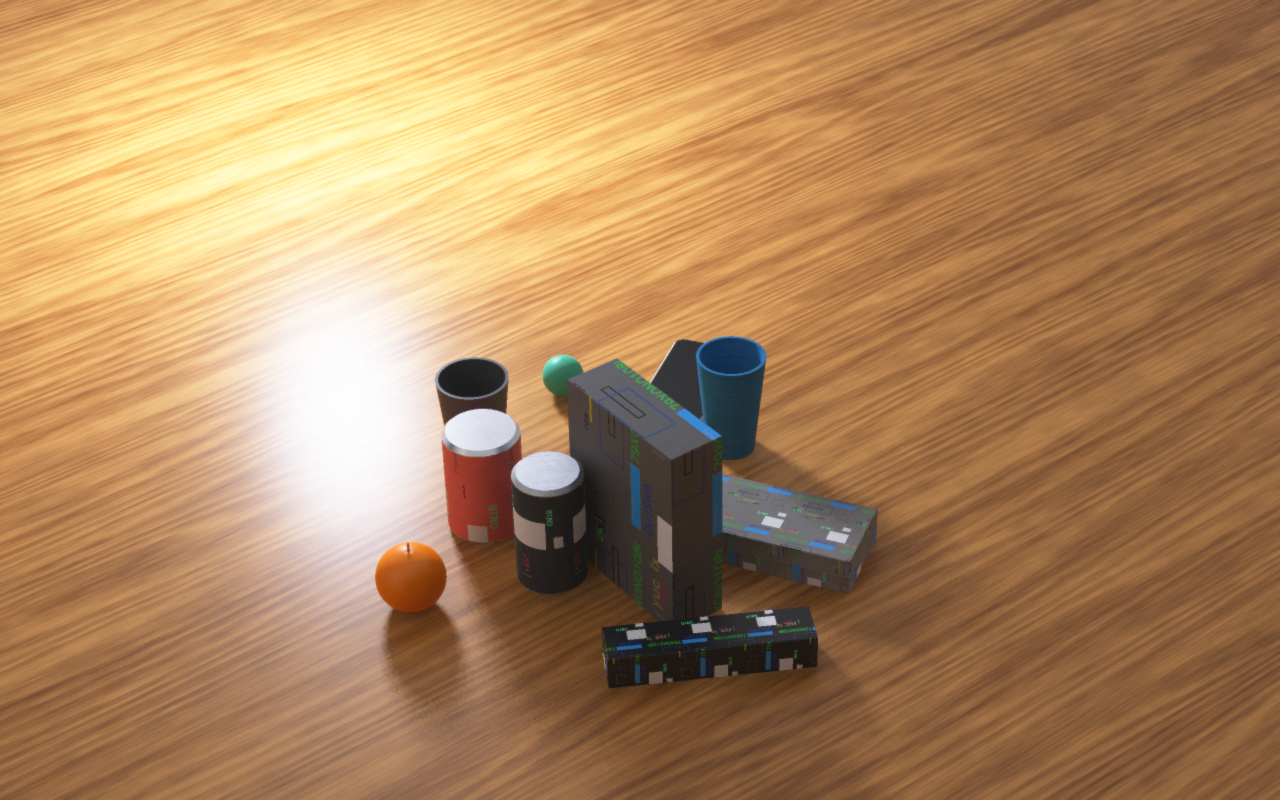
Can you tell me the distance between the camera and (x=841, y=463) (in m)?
2.328

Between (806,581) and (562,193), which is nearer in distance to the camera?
(806,581)

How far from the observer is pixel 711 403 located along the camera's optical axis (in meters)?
2.297

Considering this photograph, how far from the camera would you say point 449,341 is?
2.517 meters

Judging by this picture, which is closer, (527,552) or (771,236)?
(527,552)

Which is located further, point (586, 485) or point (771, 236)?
point (771, 236)

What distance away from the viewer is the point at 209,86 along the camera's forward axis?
9.847 ft

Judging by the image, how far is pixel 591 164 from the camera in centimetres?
282.2

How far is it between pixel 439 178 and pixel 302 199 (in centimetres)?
16.4

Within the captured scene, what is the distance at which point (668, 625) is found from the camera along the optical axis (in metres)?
2.082

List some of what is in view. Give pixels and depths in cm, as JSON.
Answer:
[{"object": "can", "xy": [550, 523], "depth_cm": 211.8}, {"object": "cup", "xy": [732, 391], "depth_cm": 227.7}]

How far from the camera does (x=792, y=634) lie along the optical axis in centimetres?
206.9

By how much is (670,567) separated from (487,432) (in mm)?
235

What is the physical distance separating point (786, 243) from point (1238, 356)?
51.9cm

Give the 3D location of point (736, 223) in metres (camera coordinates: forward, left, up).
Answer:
(2.705, -0.111, 0.203)

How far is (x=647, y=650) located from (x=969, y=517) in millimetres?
383

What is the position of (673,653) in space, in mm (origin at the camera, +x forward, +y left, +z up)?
(2052, -29, -221)

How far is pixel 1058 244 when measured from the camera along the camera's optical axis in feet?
8.713
